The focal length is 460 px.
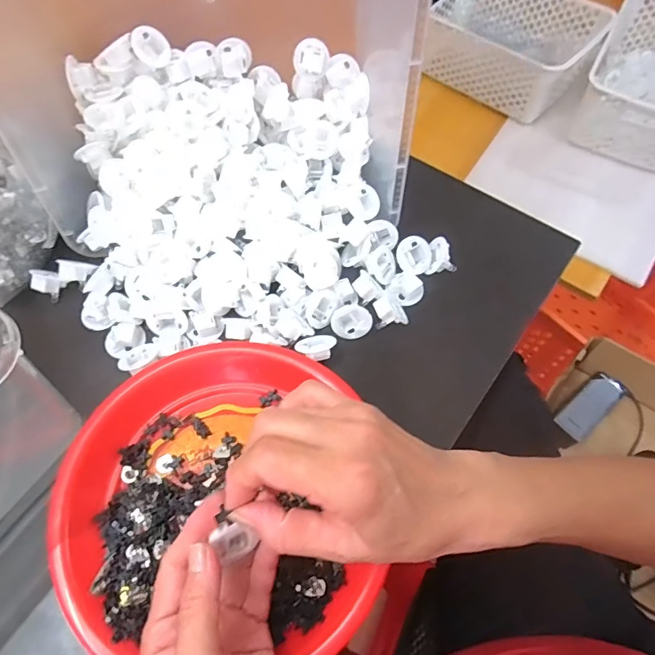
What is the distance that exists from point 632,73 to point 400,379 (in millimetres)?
805

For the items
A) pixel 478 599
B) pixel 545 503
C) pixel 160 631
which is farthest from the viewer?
pixel 478 599

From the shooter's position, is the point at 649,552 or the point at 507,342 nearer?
the point at 649,552

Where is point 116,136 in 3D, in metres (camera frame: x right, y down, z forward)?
(-0.189, -0.168, 0.420)

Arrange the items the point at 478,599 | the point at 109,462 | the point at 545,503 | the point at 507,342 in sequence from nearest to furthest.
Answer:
the point at 545,503
the point at 109,462
the point at 507,342
the point at 478,599

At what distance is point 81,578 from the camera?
289 mm

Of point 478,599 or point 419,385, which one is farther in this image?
point 478,599

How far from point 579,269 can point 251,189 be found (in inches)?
21.80

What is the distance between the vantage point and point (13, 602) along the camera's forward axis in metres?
0.301

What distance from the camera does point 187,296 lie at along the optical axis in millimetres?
390

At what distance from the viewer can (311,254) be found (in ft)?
1.309

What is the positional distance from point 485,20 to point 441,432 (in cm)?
90.1

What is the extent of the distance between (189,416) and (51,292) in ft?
0.572

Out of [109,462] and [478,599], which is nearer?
[109,462]

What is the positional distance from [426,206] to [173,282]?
0.827 ft

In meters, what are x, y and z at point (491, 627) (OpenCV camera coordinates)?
(0.173, 0.318, 0.467)

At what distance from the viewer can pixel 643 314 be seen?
4.124 ft

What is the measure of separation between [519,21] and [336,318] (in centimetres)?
87.1

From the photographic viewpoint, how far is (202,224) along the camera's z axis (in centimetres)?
41.1

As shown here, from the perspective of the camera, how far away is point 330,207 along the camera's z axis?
1.384ft

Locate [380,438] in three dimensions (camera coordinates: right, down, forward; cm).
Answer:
(2.5, 5.3, 21.3)

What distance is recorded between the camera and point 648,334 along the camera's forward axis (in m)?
1.271

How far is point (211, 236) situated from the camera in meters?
0.408
